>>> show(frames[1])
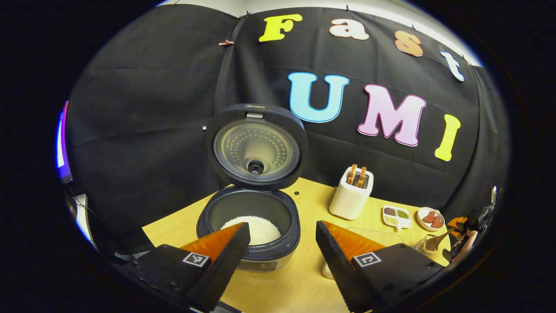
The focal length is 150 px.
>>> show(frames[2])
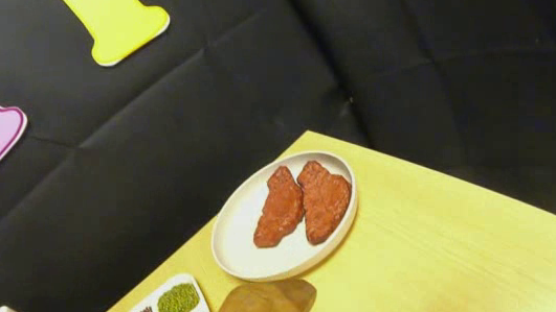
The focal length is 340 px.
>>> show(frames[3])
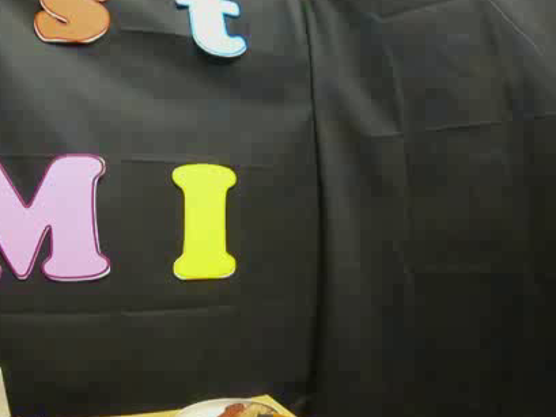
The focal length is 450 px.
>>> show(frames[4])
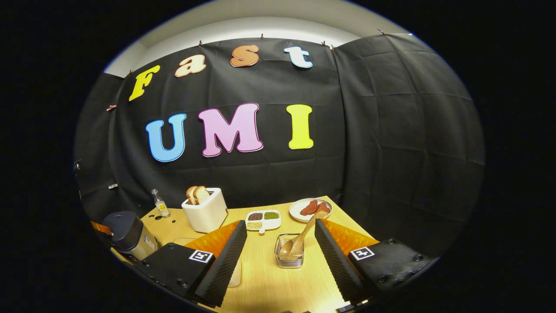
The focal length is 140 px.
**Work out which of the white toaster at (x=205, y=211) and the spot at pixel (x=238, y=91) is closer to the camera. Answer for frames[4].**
Looks like the white toaster at (x=205, y=211).

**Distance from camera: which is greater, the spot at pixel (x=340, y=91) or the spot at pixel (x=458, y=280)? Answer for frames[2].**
The spot at pixel (x=340, y=91) is more distant.

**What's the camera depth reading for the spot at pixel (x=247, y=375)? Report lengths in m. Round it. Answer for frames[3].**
About 1.11m.

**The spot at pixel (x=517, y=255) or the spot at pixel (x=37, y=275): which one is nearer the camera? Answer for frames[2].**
The spot at pixel (x=517, y=255).

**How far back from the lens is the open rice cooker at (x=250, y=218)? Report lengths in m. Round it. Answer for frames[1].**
I'd say 0.40m.

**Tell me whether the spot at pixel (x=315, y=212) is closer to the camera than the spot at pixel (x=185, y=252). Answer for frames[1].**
no

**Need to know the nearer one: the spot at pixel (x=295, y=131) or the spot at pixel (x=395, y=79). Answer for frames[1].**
It's the spot at pixel (x=295, y=131).

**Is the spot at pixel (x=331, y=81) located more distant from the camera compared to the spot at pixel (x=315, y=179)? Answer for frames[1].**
no

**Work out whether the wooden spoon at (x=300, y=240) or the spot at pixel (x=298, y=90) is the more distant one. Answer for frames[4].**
The spot at pixel (x=298, y=90) is more distant.

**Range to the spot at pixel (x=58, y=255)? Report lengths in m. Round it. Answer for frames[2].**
The camera is 0.50m from the spot at pixel (x=58, y=255).

